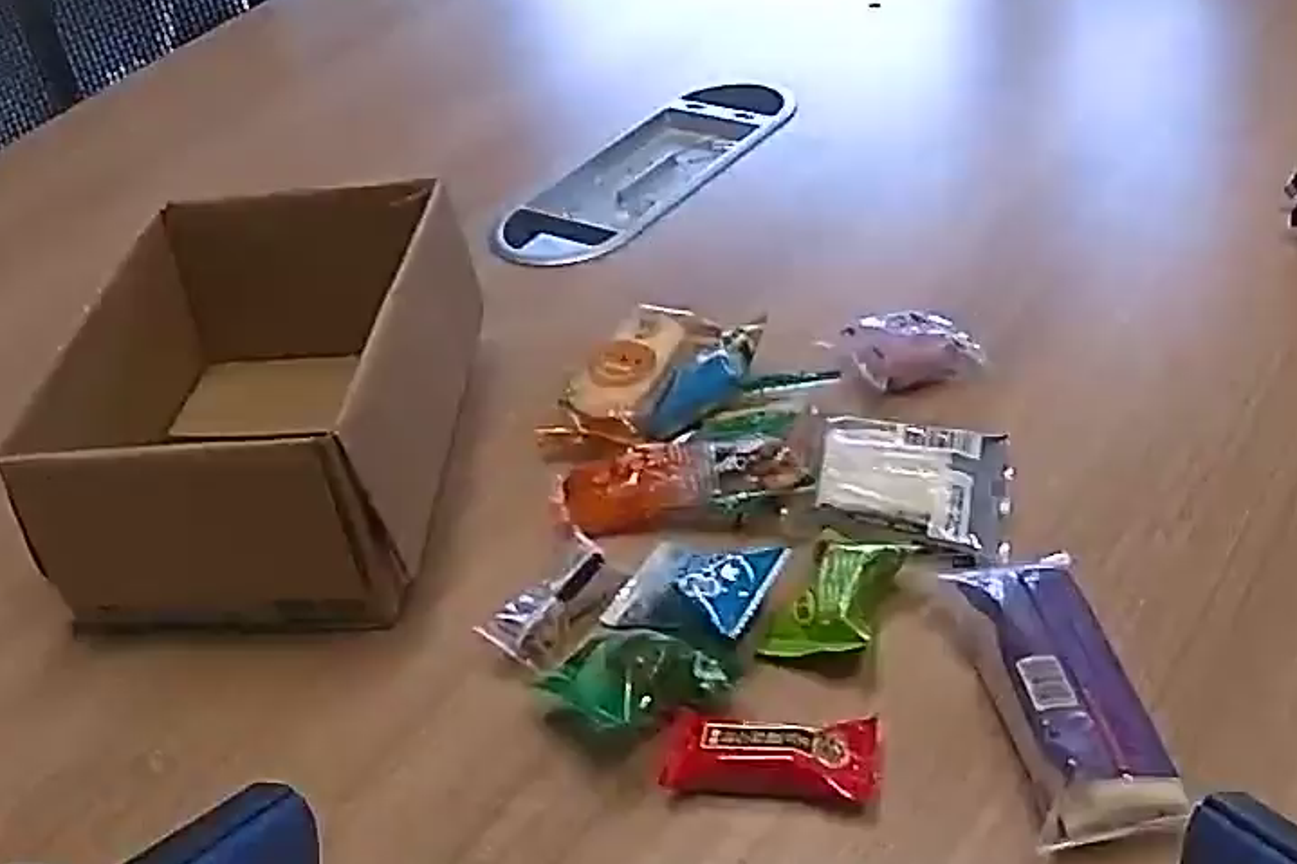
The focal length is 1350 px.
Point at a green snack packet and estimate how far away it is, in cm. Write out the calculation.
Pixel: (832, 615)
Edge pixels: (807, 657), (872, 543)
Span in pixels = sqrt((872 - 807)^2 + (657 - 543)^2) = 131 px
Real span: about 4.9 cm
Distance = focal length * real span / span in pixels = 1350 * 4.9 / 131 = 50.5 cm
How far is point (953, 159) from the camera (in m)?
0.794
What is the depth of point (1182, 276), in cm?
67.3
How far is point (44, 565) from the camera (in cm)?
50.4
